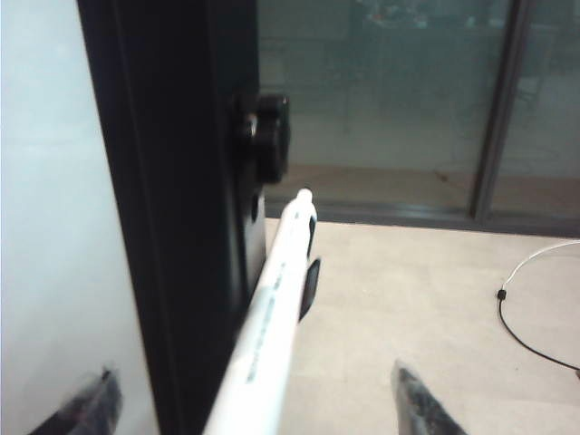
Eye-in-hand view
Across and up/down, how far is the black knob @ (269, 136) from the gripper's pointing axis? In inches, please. Move the gripper 0.1 inches right and 1.8 inches up.
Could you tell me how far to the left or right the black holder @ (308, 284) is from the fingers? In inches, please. Best guess: 0.5 inches right.
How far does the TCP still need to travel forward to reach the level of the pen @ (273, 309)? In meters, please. I'd say 0.022 meters.
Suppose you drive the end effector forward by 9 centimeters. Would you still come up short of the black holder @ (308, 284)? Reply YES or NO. NO
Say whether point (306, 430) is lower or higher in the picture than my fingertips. Point (306, 430) is lower in the picture.
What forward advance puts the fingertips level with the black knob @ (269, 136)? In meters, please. That'd be 0.032 meters.
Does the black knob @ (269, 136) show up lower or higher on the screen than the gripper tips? In the image, the black knob @ (269, 136) appears higher than the gripper tips.
